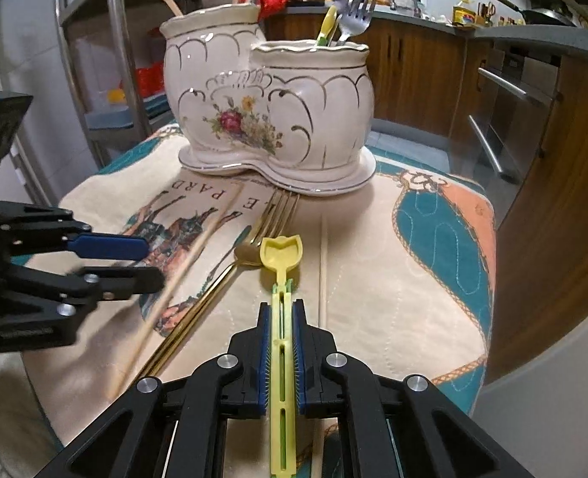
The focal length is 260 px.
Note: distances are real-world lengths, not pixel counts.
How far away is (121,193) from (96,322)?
0.153 metres

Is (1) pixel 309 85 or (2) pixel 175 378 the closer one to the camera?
(2) pixel 175 378

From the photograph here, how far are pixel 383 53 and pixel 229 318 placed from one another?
5.131 ft

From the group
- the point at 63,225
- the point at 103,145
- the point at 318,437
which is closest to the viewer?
the point at 318,437

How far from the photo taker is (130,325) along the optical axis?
0.420ft

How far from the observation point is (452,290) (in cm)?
14.2

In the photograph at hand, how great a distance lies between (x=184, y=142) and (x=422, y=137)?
152.5 centimetres

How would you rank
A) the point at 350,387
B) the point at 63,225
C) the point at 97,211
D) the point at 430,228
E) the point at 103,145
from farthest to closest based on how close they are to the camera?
the point at 103,145 → the point at 97,211 → the point at 430,228 → the point at 63,225 → the point at 350,387

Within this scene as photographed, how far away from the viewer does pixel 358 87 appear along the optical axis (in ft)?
0.462

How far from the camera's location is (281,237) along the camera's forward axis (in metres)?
0.155

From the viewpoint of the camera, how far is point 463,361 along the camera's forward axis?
0.109 meters

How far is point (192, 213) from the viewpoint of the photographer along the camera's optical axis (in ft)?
0.651

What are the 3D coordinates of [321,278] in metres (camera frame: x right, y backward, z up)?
(0.016, -0.154, -0.023)

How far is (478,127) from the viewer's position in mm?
685

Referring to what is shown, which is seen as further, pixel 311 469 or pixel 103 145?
pixel 103 145

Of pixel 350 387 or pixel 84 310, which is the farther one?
pixel 84 310

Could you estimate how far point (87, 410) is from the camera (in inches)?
3.40

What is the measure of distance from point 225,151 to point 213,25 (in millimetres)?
106

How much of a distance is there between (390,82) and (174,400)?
5.327ft

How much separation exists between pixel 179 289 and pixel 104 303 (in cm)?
5.8

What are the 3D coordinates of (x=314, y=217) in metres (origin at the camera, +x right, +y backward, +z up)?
(0.015, -0.192, 0.016)

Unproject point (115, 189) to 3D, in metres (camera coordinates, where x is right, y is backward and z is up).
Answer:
(-0.191, -0.232, 0.055)

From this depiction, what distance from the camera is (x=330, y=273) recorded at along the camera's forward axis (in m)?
0.157
